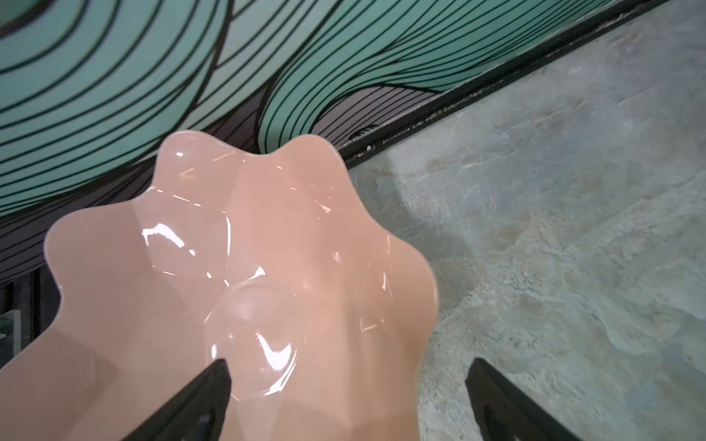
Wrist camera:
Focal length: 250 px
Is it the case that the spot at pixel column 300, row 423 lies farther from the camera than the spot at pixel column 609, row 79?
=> nope
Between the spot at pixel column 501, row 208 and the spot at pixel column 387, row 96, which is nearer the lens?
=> the spot at pixel column 501, row 208
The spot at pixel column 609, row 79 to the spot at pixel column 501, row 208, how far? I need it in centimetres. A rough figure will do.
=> 14 cm
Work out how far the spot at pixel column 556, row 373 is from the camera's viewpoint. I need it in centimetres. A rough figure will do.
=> 16 cm
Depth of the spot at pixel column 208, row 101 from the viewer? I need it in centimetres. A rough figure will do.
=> 18 cm
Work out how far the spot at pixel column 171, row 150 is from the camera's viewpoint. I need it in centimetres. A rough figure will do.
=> 17 cm
